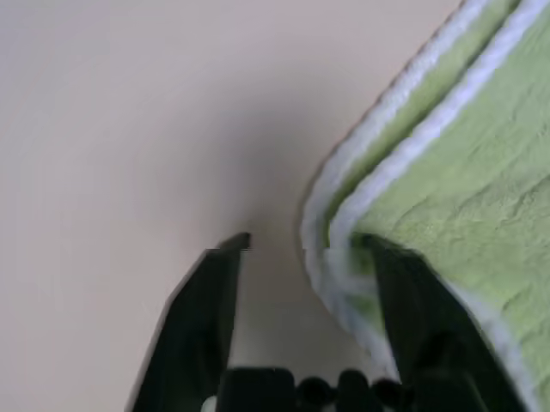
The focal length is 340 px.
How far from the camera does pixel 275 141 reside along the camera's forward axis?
164 millimetres

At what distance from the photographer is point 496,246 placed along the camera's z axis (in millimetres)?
138

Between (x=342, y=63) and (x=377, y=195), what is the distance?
6.8cm

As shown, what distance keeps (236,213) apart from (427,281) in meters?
0.098

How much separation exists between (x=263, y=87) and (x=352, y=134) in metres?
0.052

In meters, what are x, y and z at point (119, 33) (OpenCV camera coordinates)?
(-0.091, -0.103, 0.191)

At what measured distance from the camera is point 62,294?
0.588 ft

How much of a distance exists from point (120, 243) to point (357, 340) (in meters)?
0.127

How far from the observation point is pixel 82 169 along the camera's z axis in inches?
7.32

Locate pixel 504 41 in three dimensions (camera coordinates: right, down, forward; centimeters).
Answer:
(10.0, -7.5, 14.6)

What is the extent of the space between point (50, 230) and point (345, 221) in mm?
163

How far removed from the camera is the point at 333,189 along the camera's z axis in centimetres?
15.4

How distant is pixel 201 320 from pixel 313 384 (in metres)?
0.028

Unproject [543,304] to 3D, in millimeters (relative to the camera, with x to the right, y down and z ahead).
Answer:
(106, 37, 132)

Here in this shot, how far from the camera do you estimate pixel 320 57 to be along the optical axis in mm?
164

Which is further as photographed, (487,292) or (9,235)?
(9,235)

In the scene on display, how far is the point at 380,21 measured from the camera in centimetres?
15.9

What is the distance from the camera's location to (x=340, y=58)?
16.2 centimetres

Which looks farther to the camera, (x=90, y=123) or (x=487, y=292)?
(x=90, y=123)

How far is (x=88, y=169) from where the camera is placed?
0.185 m
